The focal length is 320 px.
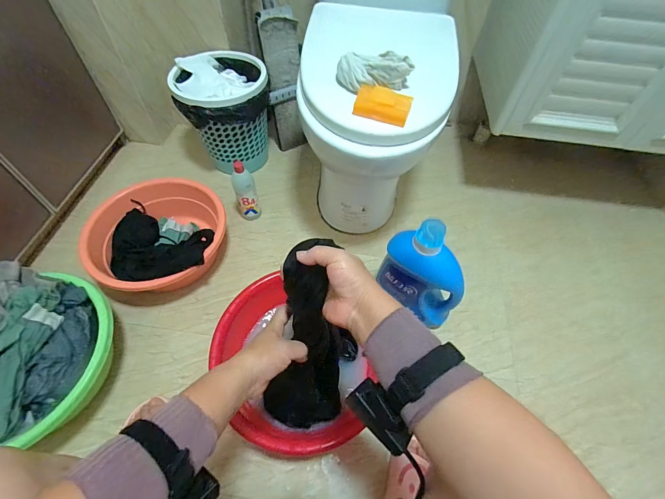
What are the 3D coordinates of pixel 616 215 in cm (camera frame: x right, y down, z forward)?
(86.1, -10.3, 97.2)

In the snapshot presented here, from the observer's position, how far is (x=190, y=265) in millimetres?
770

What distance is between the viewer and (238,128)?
91.1 cm

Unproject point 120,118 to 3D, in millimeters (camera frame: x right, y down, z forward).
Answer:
(-687, -427, 1049)

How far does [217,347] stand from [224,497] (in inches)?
11.09

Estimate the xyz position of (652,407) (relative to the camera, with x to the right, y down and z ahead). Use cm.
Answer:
(70.0, 34.6, 70.2)

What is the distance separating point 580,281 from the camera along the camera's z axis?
0.883m

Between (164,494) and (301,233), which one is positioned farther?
(301,233)

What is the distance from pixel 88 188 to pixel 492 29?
1.288 meters

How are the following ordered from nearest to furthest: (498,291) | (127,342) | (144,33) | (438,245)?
1. (438,245)
2. (127,342)
3. (498,291)
4. (144,33)

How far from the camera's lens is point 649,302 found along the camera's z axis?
0.843 metres

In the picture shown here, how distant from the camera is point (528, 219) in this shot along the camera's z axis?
3.240 ft

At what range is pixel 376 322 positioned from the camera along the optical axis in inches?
12.88

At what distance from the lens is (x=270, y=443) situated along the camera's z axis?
563 millimetres

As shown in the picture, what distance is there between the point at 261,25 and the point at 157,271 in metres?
0.693

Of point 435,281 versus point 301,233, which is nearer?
point 435,281

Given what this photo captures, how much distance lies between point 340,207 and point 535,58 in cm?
54.3

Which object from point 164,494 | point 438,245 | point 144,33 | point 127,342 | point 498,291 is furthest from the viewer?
point 144,33

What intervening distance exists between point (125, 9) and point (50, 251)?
694mm

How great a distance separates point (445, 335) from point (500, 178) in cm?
61.8

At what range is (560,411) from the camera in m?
0.711

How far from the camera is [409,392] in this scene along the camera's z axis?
0.945 feet

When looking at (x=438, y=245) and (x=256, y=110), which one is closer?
(x=438, y=245)
